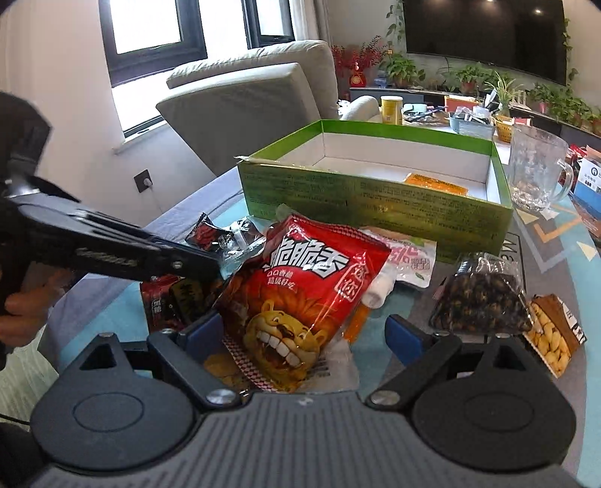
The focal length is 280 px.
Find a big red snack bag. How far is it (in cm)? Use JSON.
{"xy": [286, 302], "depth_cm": 15.1}
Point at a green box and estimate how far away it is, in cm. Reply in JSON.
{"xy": [311, 178], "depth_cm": 25.0}
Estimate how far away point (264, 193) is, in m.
0.29
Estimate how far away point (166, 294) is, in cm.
17.4
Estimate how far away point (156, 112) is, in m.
1.19
